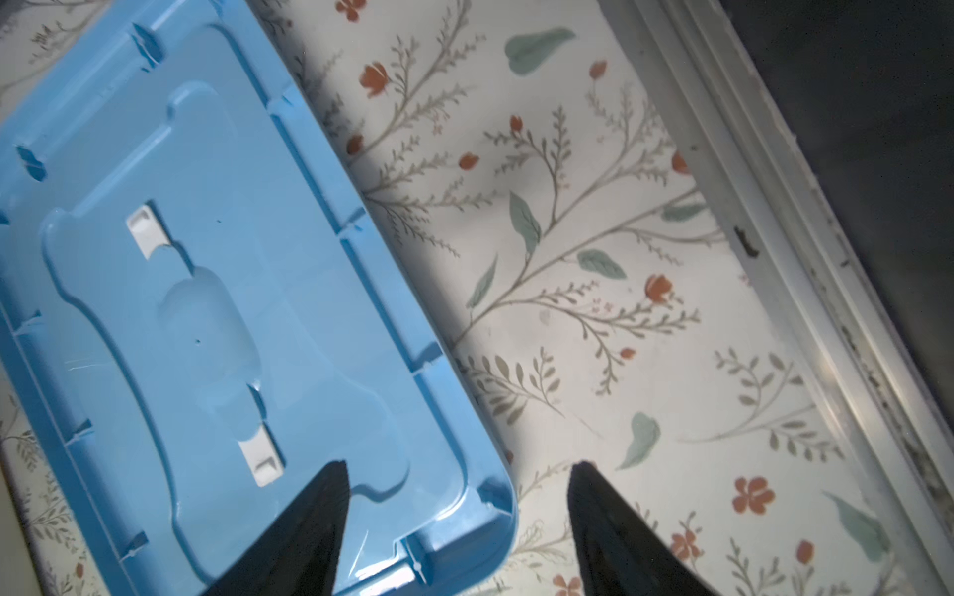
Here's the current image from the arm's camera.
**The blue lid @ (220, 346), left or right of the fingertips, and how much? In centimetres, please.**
Left by 13 centimetres

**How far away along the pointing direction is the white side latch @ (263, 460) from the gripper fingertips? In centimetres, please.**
Around 7 centimetres

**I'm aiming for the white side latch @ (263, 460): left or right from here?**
Left

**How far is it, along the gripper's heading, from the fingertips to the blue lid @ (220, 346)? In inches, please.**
Around 4 inches

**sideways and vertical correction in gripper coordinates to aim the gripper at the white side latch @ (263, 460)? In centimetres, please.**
Left by 11 centimetres; down by 8 centimetres

